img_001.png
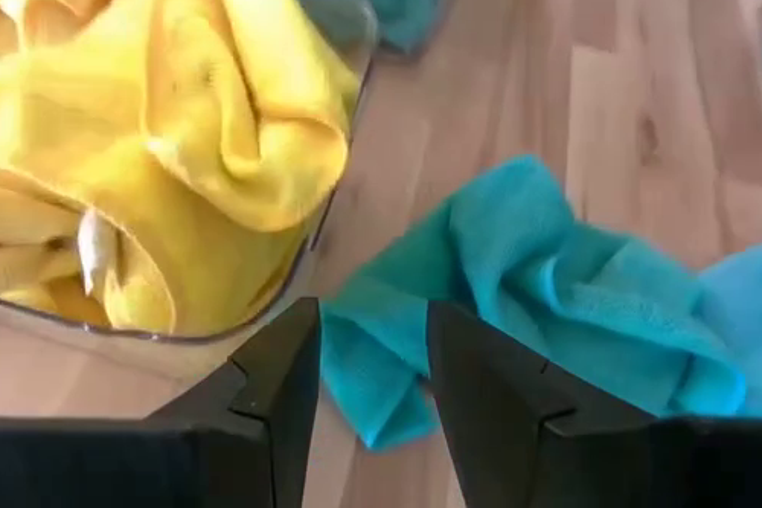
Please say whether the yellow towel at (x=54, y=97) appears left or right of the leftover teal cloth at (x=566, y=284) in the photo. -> left
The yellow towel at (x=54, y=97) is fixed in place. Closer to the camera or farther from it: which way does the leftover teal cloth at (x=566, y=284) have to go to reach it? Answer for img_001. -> closer
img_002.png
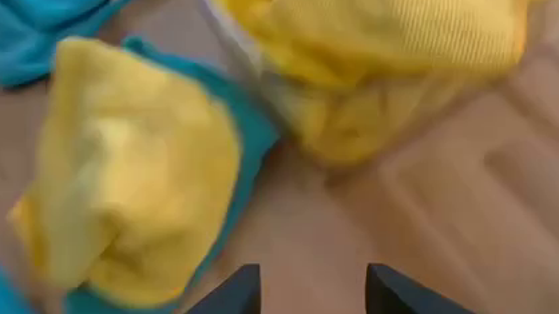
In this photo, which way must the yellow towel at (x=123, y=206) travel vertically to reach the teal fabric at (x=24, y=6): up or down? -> up
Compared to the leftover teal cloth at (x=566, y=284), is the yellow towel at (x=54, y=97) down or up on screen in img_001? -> up
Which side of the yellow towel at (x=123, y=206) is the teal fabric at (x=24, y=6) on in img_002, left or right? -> left
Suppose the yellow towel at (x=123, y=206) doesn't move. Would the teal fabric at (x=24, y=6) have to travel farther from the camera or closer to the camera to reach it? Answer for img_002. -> closer
